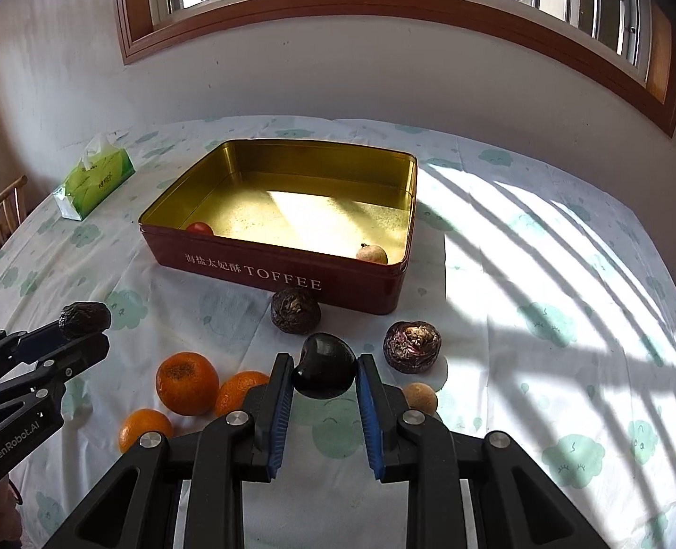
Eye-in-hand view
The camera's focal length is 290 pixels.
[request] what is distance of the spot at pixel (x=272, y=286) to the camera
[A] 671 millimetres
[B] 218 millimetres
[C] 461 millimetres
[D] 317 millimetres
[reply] B
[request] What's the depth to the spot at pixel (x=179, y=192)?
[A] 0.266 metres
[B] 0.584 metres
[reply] A
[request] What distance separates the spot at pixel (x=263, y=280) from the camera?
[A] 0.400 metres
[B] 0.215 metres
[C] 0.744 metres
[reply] B
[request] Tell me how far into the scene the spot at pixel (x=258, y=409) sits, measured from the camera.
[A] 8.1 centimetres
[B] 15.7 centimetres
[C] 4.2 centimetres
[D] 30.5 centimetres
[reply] A
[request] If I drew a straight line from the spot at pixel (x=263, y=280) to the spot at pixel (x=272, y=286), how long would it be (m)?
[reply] 0.008 metres
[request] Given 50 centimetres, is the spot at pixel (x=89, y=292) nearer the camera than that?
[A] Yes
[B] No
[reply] A
